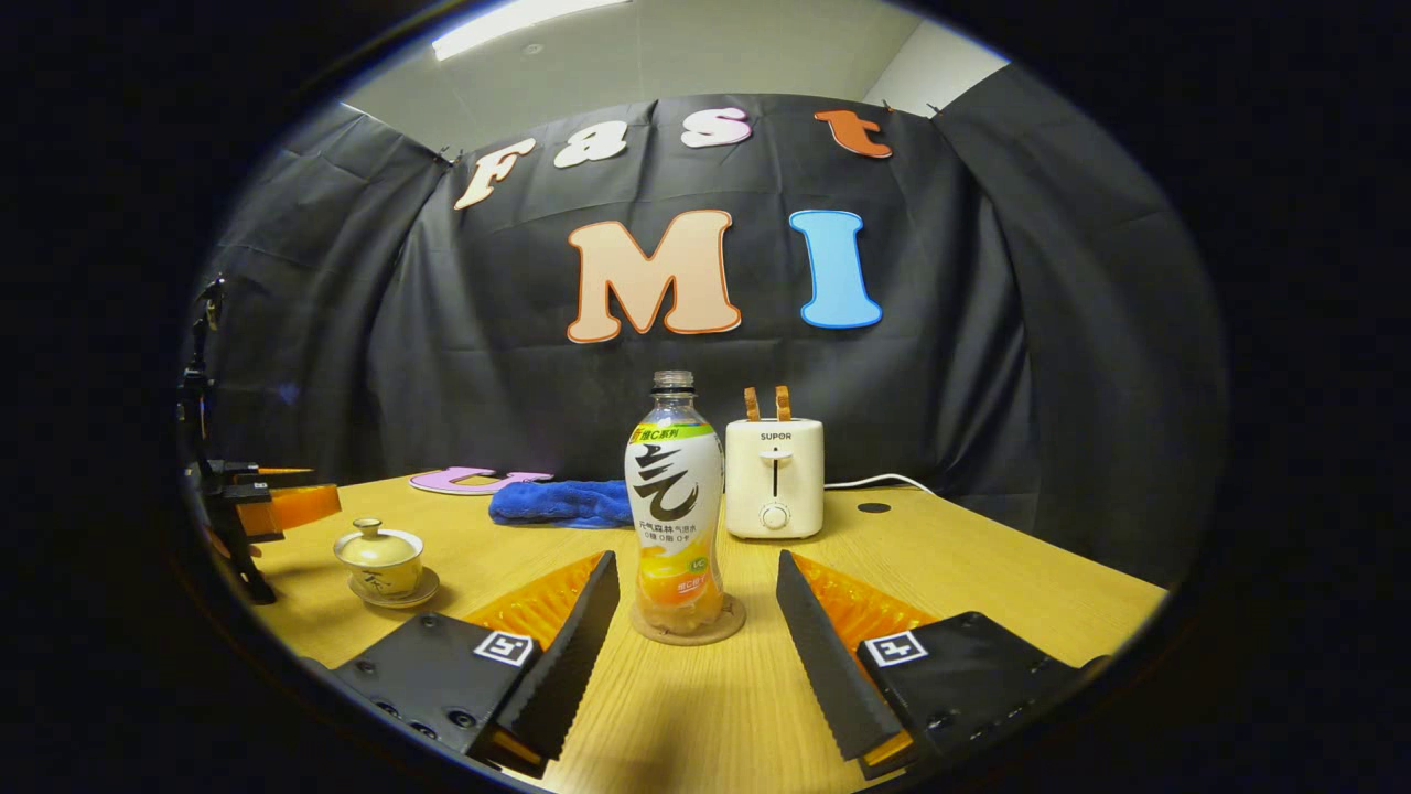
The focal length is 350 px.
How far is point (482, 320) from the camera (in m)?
0.814
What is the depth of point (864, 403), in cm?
65.2
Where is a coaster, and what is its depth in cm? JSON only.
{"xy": [712, 632], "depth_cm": 22.3}
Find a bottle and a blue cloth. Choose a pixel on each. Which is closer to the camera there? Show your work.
Bottle: pixel (674, 461), depth ≈ 20.0 cm
Blue cloth: pixel (570, 503), depth ≈ 47.2 cm
Comparison: 20.0 < 47.2
Answer: bottle
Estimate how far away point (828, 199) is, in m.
0.656
